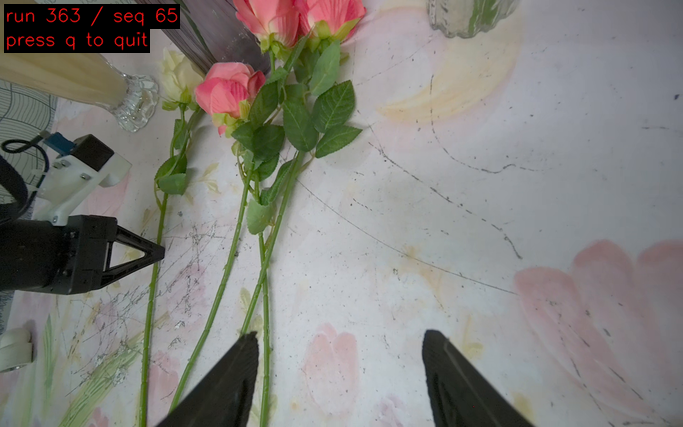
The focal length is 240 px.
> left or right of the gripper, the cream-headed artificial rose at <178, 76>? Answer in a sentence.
To grasp the cream-headed artificial rose at <178, 76>, the jaws have to slide left.
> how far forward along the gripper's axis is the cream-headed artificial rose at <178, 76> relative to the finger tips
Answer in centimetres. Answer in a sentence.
Looking down the gripper's axis, the fingertips are behind the cream-headed artificial rose at <178, 76> by 25.9 centimeters.
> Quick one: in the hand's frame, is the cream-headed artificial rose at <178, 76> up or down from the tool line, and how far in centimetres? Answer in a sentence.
In the tool frame, the up-or-down offset from the tool line to the cream-headed artificial rose at <178, 76> is 9.2 centimeters up.
